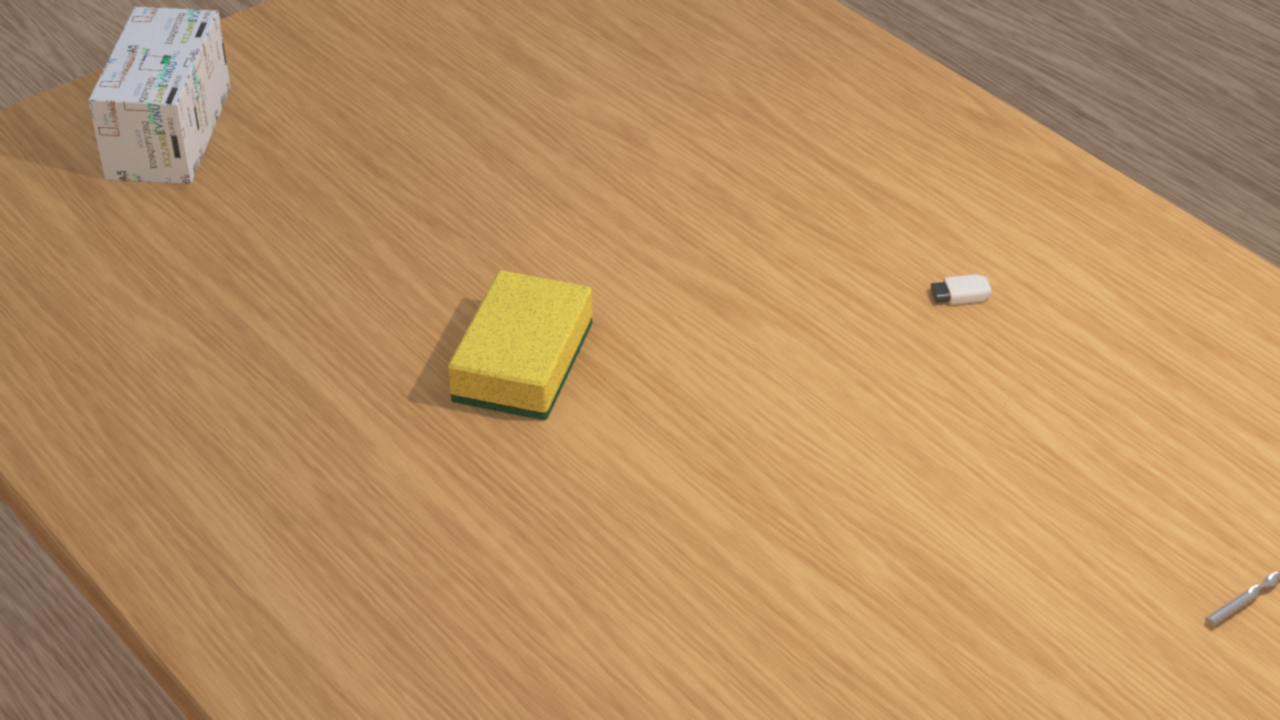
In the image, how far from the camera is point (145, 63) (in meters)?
1.557

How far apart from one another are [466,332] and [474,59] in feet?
1.198

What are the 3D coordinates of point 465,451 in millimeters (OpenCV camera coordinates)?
(-111, 58, 1357)

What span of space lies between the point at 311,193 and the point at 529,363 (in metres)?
0.281

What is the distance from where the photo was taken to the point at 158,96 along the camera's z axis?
1.526 m

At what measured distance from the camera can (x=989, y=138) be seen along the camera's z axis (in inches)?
63.16

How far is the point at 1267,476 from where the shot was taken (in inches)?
52.65

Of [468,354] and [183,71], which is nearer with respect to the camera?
[468,354]

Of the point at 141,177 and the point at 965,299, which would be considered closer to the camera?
the point at 965,299

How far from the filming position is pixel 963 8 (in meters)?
2.974

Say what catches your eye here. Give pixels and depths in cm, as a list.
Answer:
- plug (961, 289): 145.6 cm

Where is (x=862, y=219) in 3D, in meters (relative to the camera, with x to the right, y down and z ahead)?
(0.159, -0.101, 1.532)

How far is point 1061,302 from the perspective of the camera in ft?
4.799

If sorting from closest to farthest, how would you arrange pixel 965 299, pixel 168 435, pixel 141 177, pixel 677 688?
pixel 677 688 < pixel 168 435 < pixel 965 299 < pixel 141 177

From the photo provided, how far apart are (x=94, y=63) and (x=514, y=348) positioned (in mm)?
1684

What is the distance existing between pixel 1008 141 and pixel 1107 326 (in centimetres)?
21.5

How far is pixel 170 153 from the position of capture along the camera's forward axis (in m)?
1.548

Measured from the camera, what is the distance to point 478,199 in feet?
5.090
